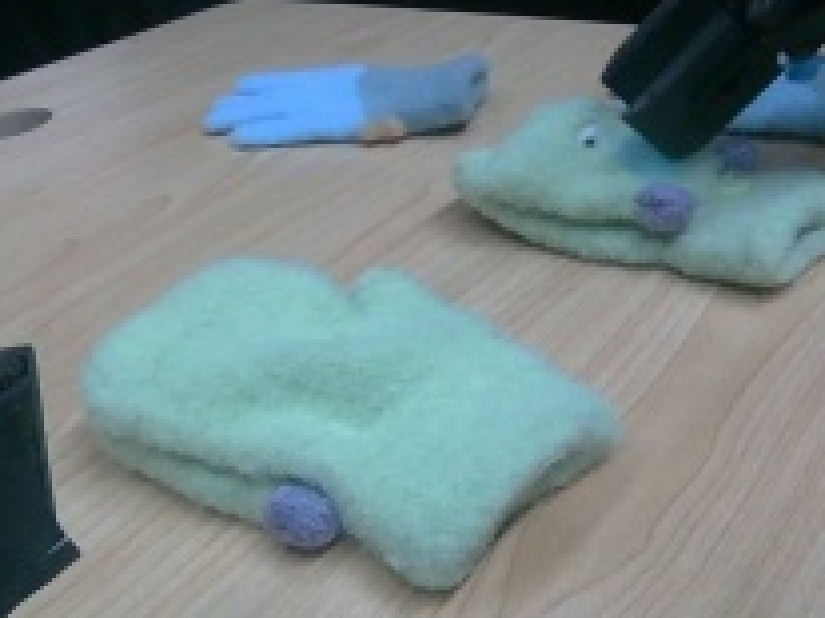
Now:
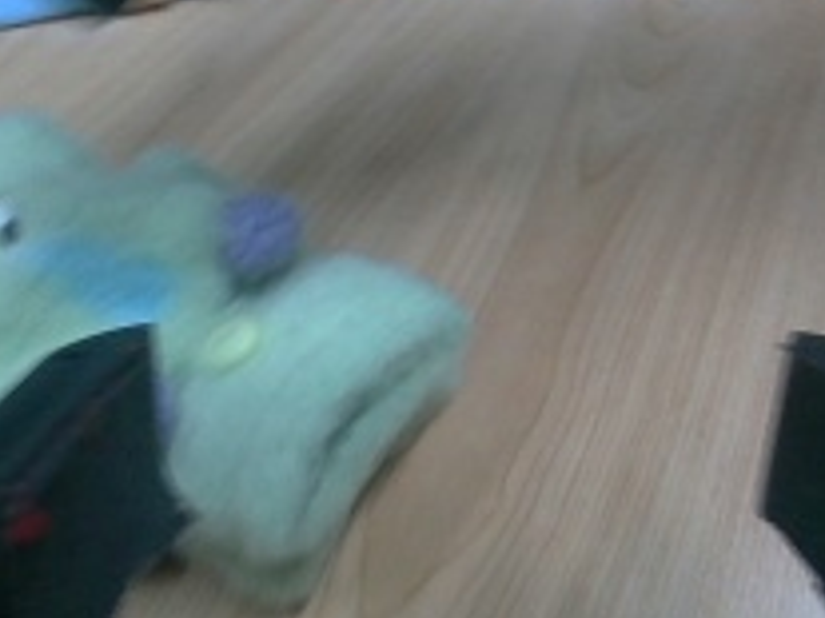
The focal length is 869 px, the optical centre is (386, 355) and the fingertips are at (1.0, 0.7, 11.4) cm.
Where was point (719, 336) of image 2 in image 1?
out of view
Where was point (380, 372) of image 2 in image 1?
[536, 440]
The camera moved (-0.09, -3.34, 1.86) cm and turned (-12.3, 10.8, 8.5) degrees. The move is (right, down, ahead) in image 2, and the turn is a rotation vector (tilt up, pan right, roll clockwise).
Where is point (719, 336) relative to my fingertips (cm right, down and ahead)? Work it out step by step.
Match in image 1: out of view, so can't triangulate
Estimated depth ≈ 18.4 cm
Right of the camera = (x - centre x) · depth / focal length = (719 - 386) · 18.4 / 869 = 7.1 cm
Down from the camera = (y - centre y) · depth / focal length = (336 - 355) · 18.4 / 869 = -0.4 cm
From the fingertips = (right, down, depth) - fingertips = (7.1, -0.4, 18.4) - (1.0, 0.7, 11.4) = (6.1, -1.1, 7.0) cm
Would closing now pinch that exact spot? no
